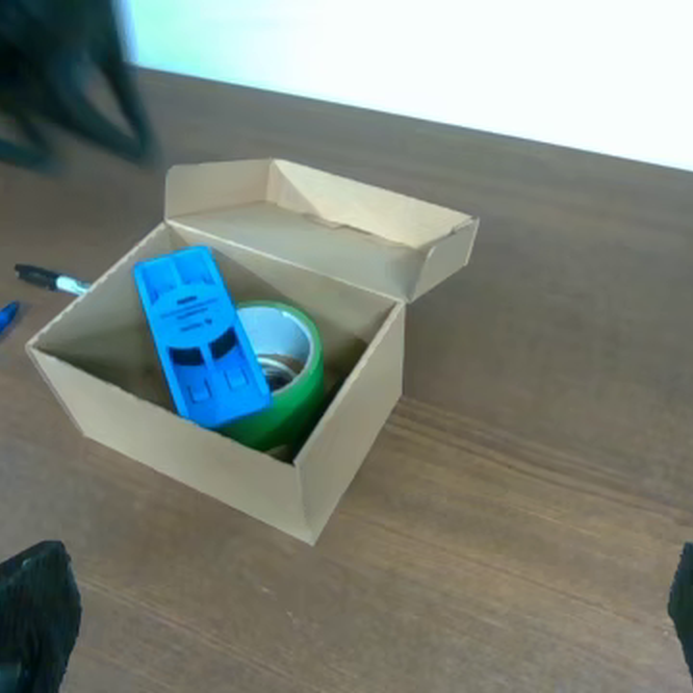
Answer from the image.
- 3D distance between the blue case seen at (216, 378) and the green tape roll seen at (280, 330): 2.7 inches
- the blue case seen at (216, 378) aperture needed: 2.0 inches
